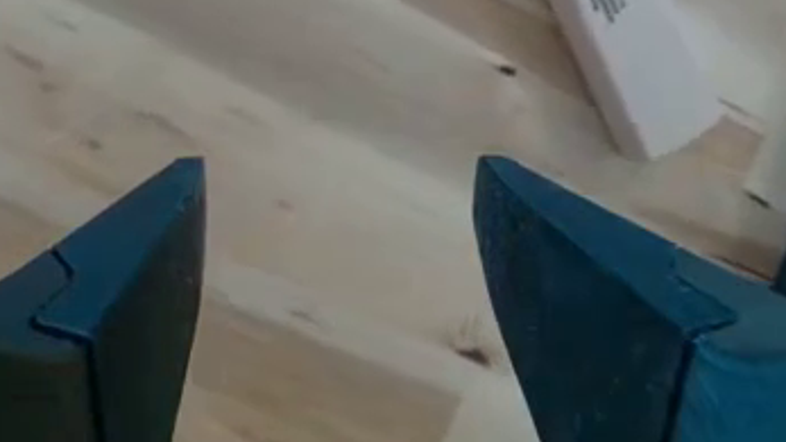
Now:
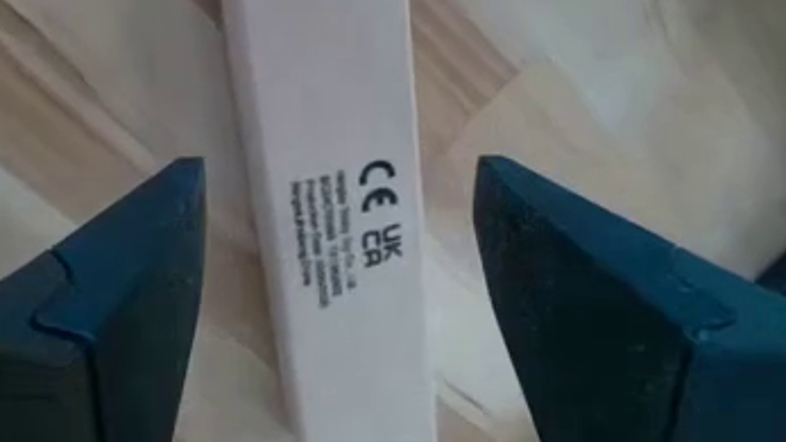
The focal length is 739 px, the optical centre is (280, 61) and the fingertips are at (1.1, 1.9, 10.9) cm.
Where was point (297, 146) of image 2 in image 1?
out of view
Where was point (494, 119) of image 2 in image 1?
out of view
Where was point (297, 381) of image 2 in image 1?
[613, 81]
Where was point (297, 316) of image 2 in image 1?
[598, 32]
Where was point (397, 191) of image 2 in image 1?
out of view
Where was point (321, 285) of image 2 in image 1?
[605, 8]
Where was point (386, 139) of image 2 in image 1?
out of view
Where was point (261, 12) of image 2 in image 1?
out of view
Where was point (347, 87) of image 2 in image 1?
out of view
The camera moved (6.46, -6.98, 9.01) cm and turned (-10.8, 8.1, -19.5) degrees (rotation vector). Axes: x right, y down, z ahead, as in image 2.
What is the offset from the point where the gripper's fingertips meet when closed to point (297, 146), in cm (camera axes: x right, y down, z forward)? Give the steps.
Match in image 1: out of view, so can't triangulate
Depth by eye ≈ 12.6 cm
Right of the camera = (x − centre x) × depth / focal length = (297 − 280) × 12.6 / 739 = 0.3 cm
Down from the camera = (y − centre y) × depth / focal length = (146 − 61) × 12.6 / 739 = 1.4 cm
From the fingertips = (right, down, depth) − fingertips = (0.3, 1.4, 12.6) − (1.1, 1.9, 10.9) = (-0.8, -0.5, 1.7) cm
Between the fingers? no
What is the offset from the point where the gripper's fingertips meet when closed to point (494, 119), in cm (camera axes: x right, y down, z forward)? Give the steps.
Match in image 1: out of view, so can't triangulate
Depth by eye ≈ 15.3 cm
Right of the camera = (x − centre x) × depth / focal length = (494 − 280) × 15.3 / 739 = 4.4 cm
Down from the camera = (y − centre y) × depth / focal length = (119 − 61) × 15.3 / 739 = 1.2 cm
From the fingertips = (right, down, depth) − fingertips = (4.4, 1.2, 15.3) − (1.1, 1.9, 10.9) = (3.3, -0.7, 4.4) cm
Between the fingers? no
